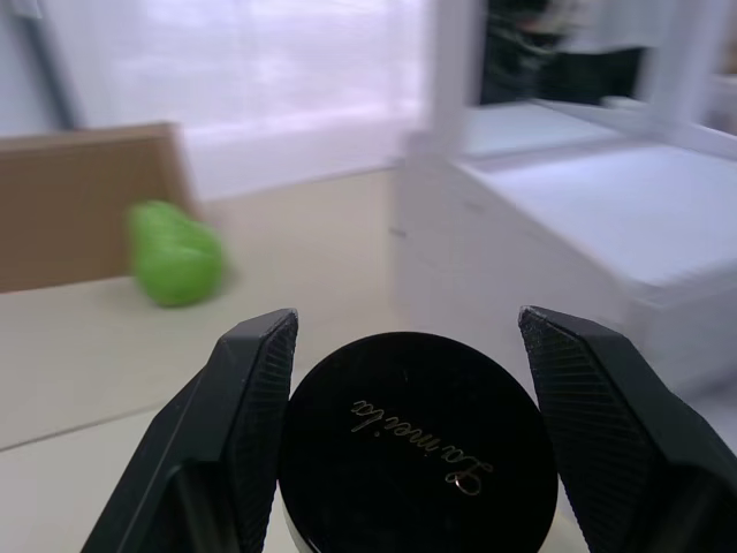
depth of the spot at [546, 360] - 83 millimeters
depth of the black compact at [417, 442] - 78 millimeters
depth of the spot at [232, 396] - 62 millimeters
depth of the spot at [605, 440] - 63 millimeters
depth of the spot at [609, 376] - 65 millimeters
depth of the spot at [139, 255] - 375 millimeters
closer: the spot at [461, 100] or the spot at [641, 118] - The spot at [461, 100]
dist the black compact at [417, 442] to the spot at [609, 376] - 33 millimeters
